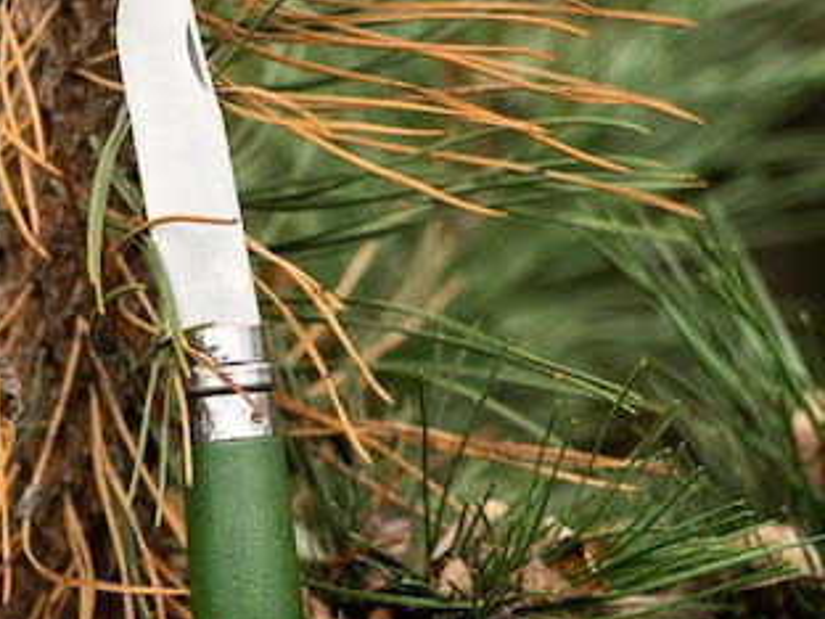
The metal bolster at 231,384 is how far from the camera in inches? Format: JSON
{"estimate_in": 25}

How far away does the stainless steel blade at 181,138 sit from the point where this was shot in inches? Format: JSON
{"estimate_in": 25}

